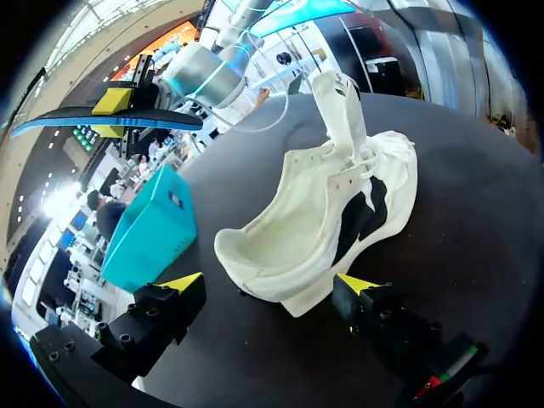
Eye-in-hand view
### the depth at the teal box @ (154, 230) in millimetres?
331 mm

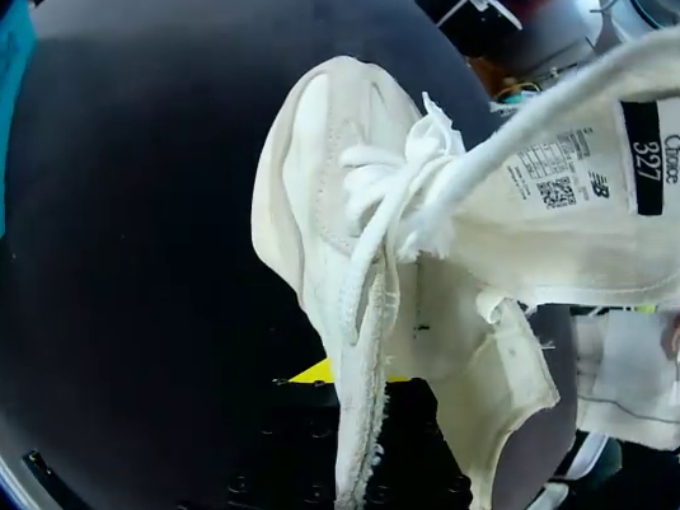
### the depth at pixel (179, 359) in millimetres?
164 mm

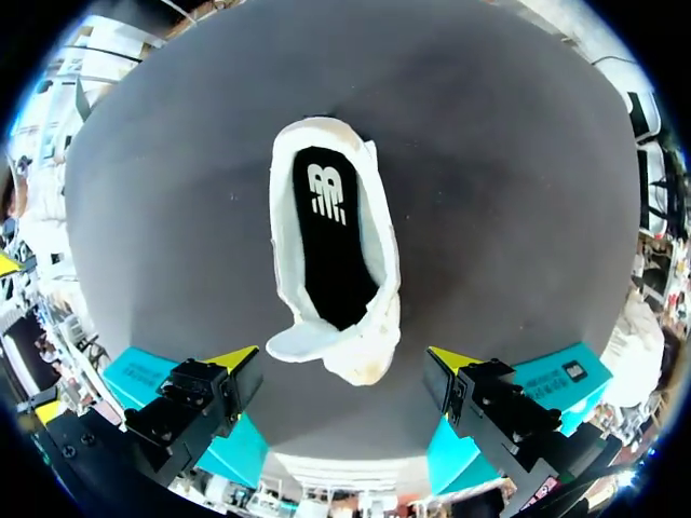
### the depth at pixel (236, 173) in millimetres?
236 mm

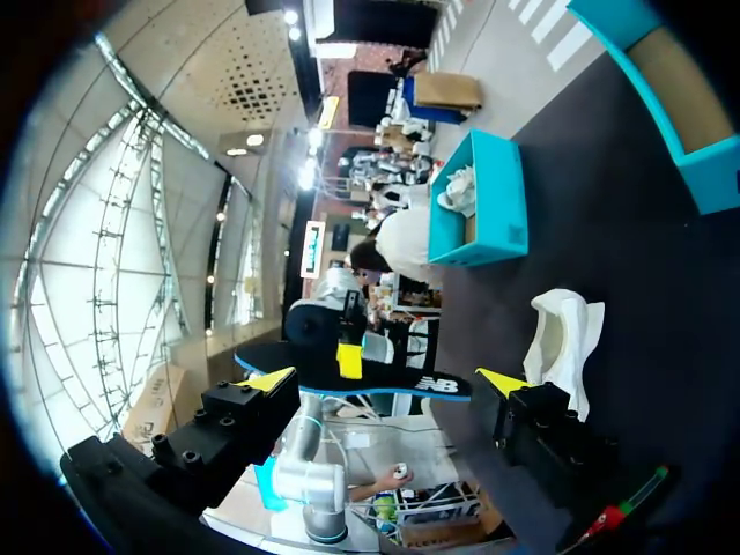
### the depth at the shoe @ (567, 335) in millimetres?
261 mm

